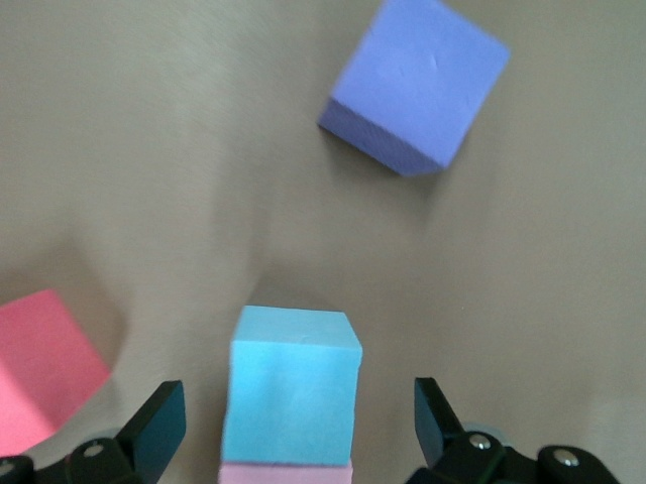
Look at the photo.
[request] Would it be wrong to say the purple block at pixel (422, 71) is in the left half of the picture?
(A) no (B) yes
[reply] (B) yes
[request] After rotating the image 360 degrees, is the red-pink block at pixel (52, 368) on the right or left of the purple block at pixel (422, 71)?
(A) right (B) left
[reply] (B) left
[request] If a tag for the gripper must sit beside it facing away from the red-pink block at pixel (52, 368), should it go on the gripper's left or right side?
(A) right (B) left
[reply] (A) right
